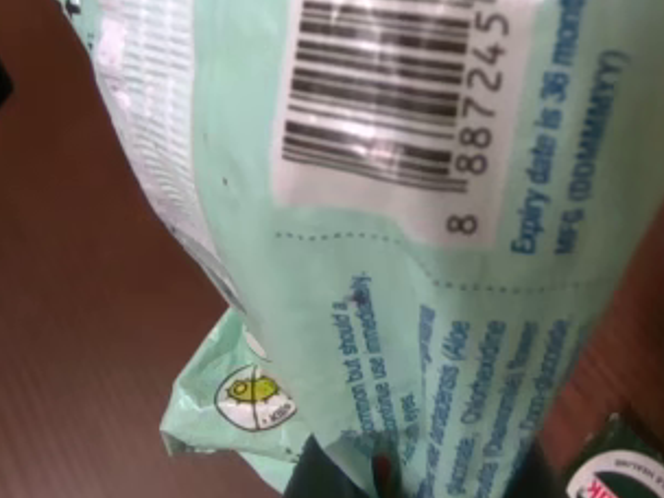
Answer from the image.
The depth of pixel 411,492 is 7.5cm.
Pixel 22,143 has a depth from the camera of 39.1cm.
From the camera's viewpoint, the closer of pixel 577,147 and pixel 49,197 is pixel 577,147.
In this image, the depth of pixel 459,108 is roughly 5.2cm.
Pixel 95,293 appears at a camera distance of 35.4cm.
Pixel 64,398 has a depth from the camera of 33.4cm.
